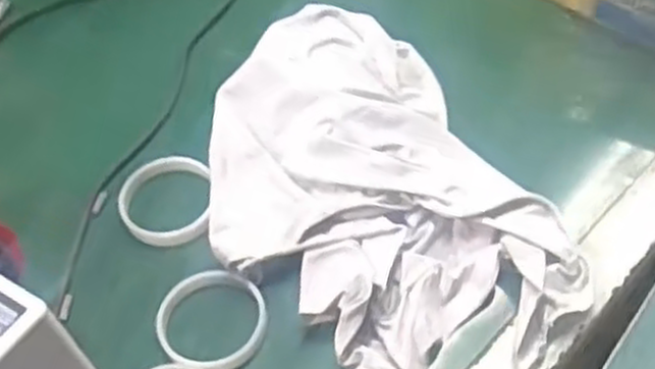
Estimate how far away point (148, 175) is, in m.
0.693
